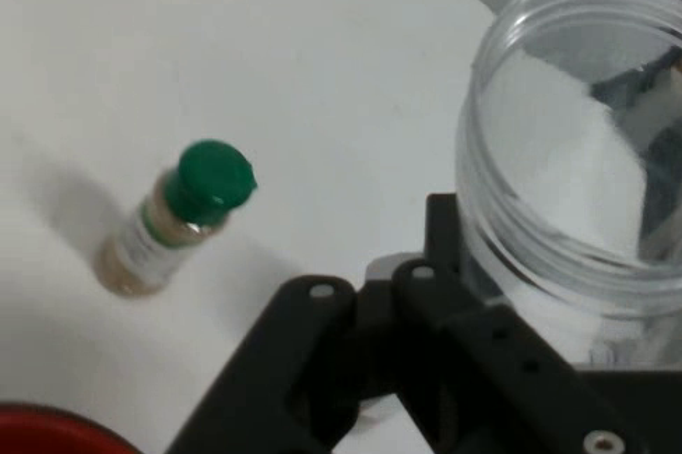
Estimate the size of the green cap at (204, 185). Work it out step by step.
Real size ≈ 4.0 cm
Endpoints: (175, 216), (238, 152)
Apparent size = √((238 - 175)² + (216 - 152)²) = 90 px
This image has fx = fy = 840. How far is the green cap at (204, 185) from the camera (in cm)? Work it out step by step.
Depth = focal length × real size / apparent size = 840 × 4.0 / 90 = 37.3 cm
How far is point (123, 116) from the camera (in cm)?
49.3
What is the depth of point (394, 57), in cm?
68.8
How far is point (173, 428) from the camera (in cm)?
41.6
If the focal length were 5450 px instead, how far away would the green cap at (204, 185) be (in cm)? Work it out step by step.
Depth = focal length × real size / apparent size = 5450 × 4.0 / 90 = 242.2 cm
